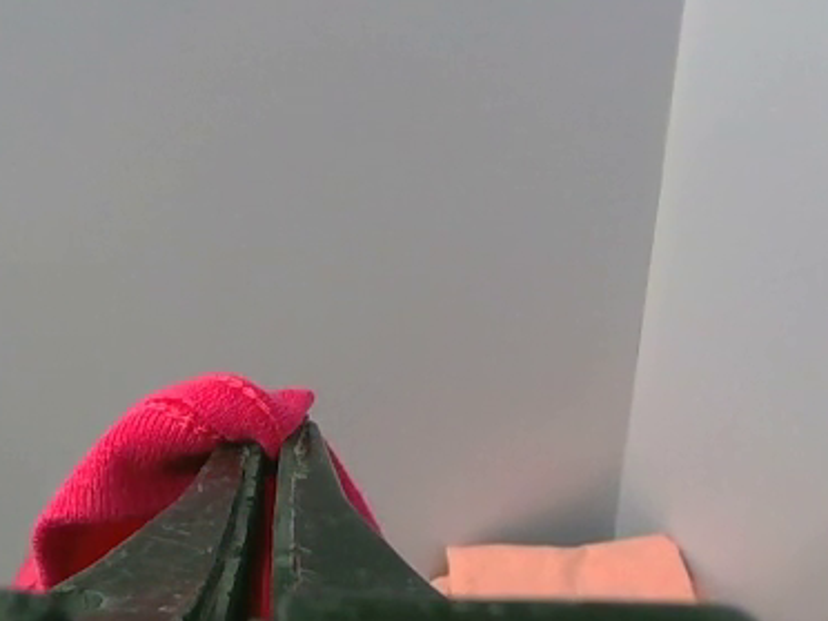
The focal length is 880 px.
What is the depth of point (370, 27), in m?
0.579
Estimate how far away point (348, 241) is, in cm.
65.7
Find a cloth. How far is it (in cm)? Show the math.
Location: (639, 568)
Edge pixels: (448, 568), (686, 568)
Span in the image = 686 - 448 = 238 px
Physical span ~ 22.0 cm
Depth = focal length * physical span / span in the image = 880 * 22.0 / 238 = 81.3 cm
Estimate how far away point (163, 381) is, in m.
0.668
